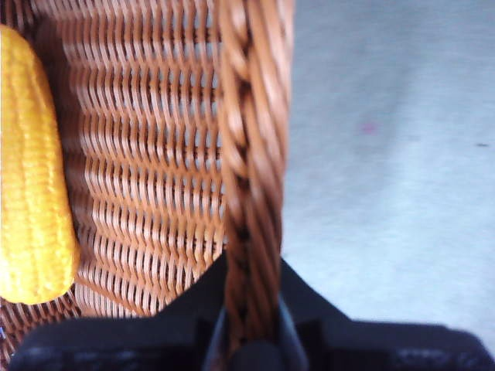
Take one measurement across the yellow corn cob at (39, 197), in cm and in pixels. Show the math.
Actual size ≈ 13.3 cm
Endpoints: (39, 61), (39, 302)
Size in pixels = 302 - 61 = 241 px
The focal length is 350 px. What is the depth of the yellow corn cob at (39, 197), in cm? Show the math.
Depth = focal length × actual size / size in pixels = 350 × 13.3 / 241 = 19.3 cm
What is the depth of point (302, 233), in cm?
31.9
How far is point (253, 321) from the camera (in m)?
0.089
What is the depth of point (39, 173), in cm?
19.1
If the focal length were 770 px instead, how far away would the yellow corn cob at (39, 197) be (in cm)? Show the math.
Depth = focal length × actual size / size in pixels = 770 × 13.3 / 241 = 42.5 cm
